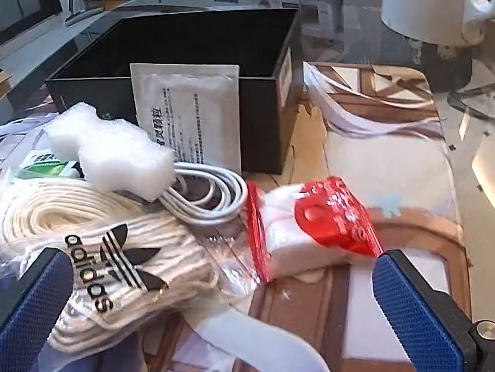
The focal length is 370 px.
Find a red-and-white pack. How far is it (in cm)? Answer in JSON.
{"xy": [306, 227], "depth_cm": 18.1}
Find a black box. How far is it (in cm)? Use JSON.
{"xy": [260, 41], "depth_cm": 30.4}
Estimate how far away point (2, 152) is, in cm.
32.3
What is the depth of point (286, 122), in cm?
24.2
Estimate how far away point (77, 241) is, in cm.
16.4
